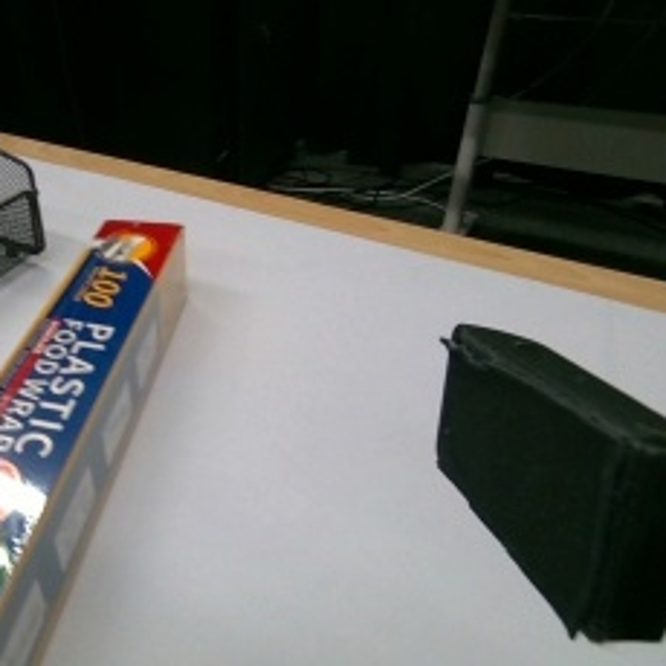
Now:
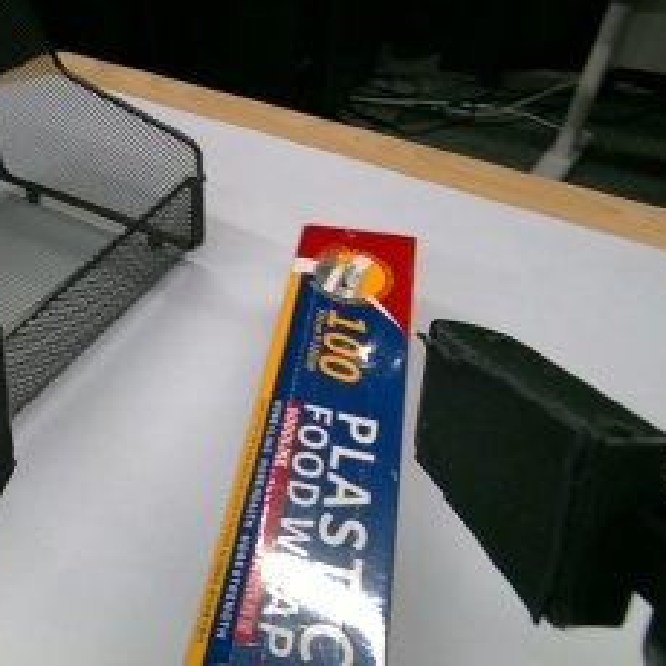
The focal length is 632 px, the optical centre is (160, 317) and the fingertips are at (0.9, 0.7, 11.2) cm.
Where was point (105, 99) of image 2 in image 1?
out of view
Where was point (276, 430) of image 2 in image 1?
[40, 334]
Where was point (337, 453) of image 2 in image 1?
[78, 345]
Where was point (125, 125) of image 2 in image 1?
out of view
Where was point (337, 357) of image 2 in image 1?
[98, 293]
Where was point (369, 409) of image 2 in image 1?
[110, 321]
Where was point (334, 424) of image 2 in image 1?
[82, 329]
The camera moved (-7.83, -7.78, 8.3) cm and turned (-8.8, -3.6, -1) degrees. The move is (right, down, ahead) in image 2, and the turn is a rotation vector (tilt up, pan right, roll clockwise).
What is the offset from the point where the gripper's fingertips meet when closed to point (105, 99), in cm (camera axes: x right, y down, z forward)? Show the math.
Same point in image 1: out of view, so can't triangulate
Estimated depth ≈ 33.9 cm
Right of the camera = (x − centre x) × depth / focal length = (105 − 160) × 33.9 / 632 = -3.0 cm
Down from the camera = (y − centre y) × depth / focal length = (99 − 317) × 33.9 / 632 = -11.7 cm
From the fingertips = (right, down, depth) − fingertips = (-3.0, -11.7, 33.9) − (0.9, 0.7, 11.2) = (-3.9, -12.4, 22.7) cm
Is that point where the fingertips would close? no
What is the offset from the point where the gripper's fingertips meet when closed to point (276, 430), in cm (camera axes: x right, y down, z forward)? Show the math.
Same point in image 1: (40, 334)
Lens distortion: small
With the camera's turn undone = (40, 334) rotated by (8.8, 3.6, 1) degrees = (81, 235)
Shift in x = 81 − 276 = -195 px
Pixels from centre = 81 − 160 = -79 px
Depth = (focal length × move right − pixels from centre × move ahead) / shift = (632 × (-7.83) − (-79) × 8.3) / (-195) = (-4948.56 − (-655.7)) / (-195) = -4292.86 / (-195) = 22.0 cm
Right of the camera = (x − centre x) × depth / focal length = (276 − 160) × 22.0 / 632 = 4.0 cm
Down from the camera = (y − centre y) × depth / focal length = (430 − 317) × 22.0 / 632 = 3.9 cm
From the fingertips = (right, down, depth) − fingertips = (4.0, 3.9, 22.0) − (0.9, 0.7, 11.2) = (3.1, 3.2, 10.8) cm
Is that point where the fingertips would close? no
